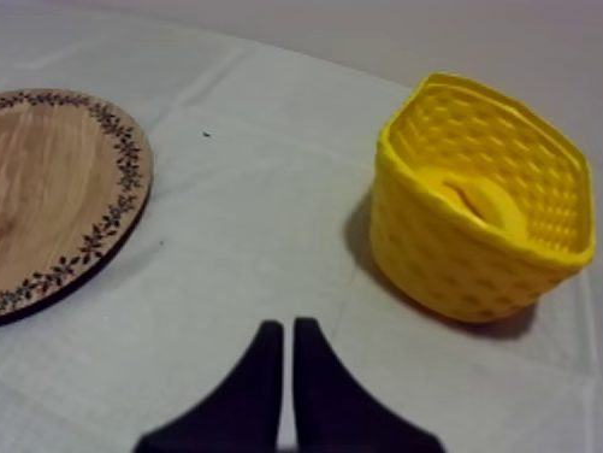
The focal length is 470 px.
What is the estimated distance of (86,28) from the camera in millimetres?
590

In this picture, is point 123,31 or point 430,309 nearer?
point 430,309

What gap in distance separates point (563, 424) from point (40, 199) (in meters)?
0.453

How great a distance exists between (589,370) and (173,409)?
1.082 feet

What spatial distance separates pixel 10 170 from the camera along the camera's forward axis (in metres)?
0.363

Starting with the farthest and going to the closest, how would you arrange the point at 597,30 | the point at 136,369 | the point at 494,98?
1. the point at 597,30
2. the point at 494,98
3. the point at 136,369

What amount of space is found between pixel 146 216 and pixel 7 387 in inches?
6.86

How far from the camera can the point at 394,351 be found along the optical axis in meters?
0.317

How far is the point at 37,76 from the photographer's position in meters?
0.482

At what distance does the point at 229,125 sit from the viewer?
468 millimetres

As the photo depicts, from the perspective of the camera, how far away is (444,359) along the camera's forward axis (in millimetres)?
318

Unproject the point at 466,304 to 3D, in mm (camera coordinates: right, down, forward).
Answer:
(119, 56, 320)

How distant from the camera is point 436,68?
0.591 meters

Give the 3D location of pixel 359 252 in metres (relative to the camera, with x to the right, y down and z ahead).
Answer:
(0.047, 0.021, 0.379)

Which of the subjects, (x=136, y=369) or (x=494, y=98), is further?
(x=494, y=98)

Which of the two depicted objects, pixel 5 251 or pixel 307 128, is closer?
pixel 5 251

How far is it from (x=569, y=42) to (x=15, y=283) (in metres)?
0.660

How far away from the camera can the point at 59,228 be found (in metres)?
0.328

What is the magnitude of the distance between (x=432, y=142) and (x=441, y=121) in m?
0.024

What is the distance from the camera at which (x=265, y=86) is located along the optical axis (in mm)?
540

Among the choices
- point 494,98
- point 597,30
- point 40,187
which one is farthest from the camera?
point 597,30

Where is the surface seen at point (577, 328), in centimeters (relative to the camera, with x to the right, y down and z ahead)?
(24.9, 9.2, 36.4)
